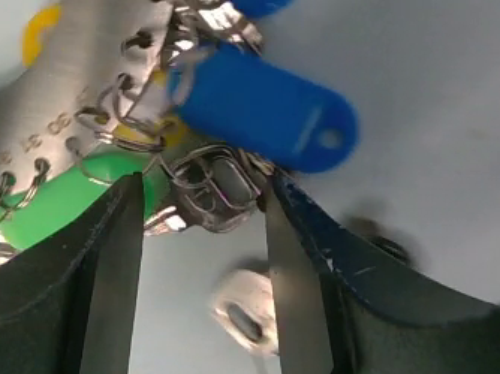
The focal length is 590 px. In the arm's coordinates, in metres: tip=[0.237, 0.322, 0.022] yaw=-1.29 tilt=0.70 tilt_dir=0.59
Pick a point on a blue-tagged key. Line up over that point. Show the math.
Blue-tagged key: pixel (247, 102)
Going straight down, the gripper lands at: (209, 179)
Offset right in the image ≈ 0.011 m
Offset up in the image ≈ 0.022 m
Image right, in the arm's axes = (cos(yaw), sin(yaw)) = (cos(-1.29), sin(-1.29)) = (0.277, -0.961)
Image up, in the arm's axes = (-sin(yaw), cos(yaw)) = (0.961, 0.277)
Move = offset right × image right + offset up × image up = 0.011 × (0.277, -0.961) + 0.022 × (0.961, 0.277) = (0.024, -0.004) m
Target = tip + move = (0.237, 0.322) + (0.024, -0.004) = (0.261, 0.318) m
Length of the move = √(0.024² + (-0.004)²) = 0.024 m
Lined up already (within 0.02 m)? 0.024 ≥ 0.02, so no
